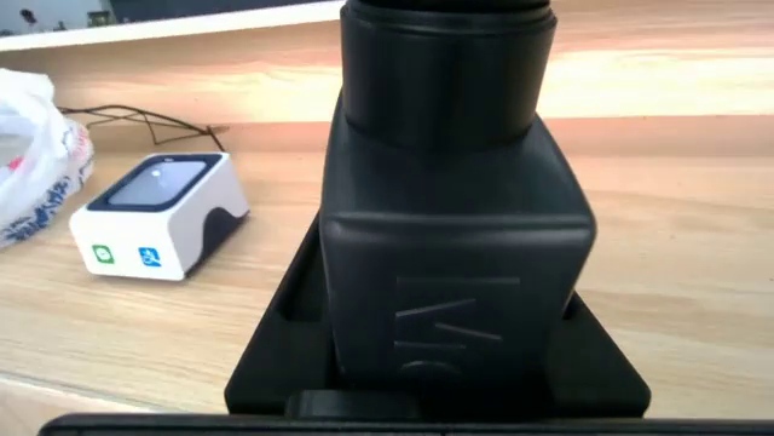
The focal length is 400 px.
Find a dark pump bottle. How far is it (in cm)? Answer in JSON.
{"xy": [457, 228], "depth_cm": 5.3}
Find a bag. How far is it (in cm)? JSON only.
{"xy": [46, 150], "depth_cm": 44.0}
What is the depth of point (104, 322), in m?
0.292
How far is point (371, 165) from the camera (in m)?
0.061
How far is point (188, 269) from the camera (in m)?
0.318
